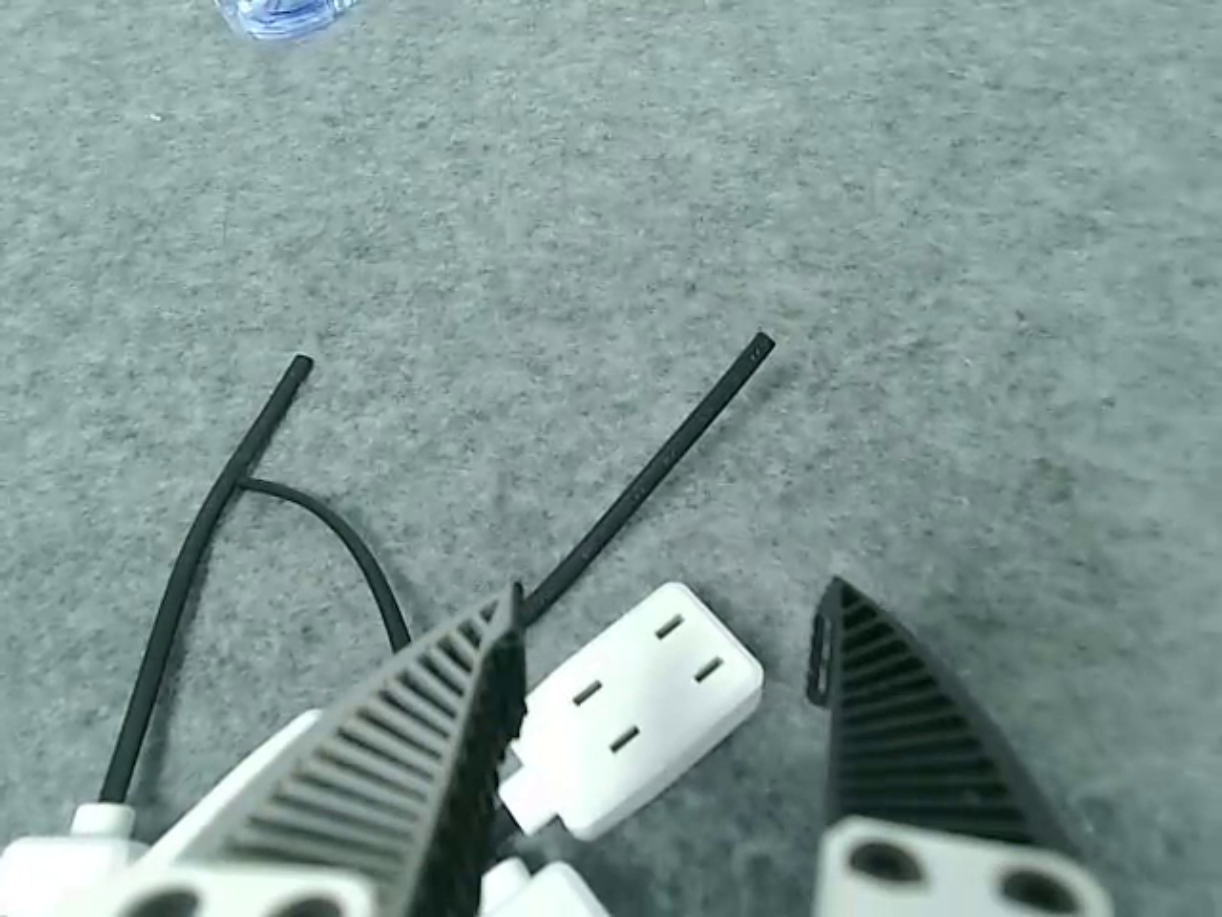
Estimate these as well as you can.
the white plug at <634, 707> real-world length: 2.2 inches
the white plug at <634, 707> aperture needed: 1.3 inches
